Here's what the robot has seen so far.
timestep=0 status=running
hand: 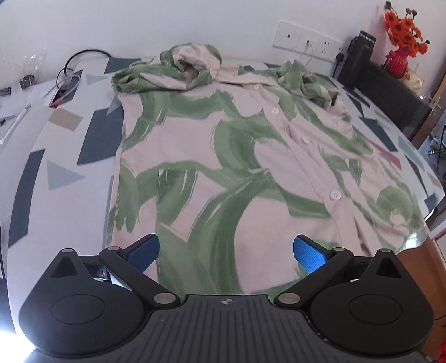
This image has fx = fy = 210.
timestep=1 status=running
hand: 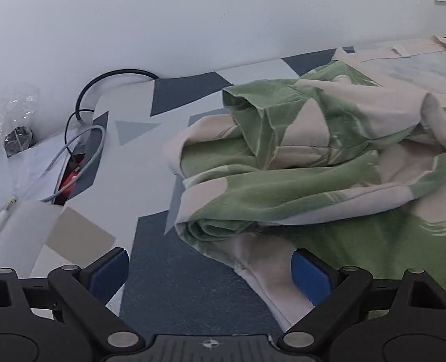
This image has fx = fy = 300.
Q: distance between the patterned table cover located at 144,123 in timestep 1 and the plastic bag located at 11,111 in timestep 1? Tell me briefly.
It's about 25.6 centimetres.
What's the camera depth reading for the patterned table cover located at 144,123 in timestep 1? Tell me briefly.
About 34.9 centimetres from the camera.
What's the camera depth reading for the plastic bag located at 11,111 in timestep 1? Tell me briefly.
Estimated at 39.2 centimetres.
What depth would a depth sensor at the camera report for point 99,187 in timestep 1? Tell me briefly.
About 28.4 centimetres from the camera.
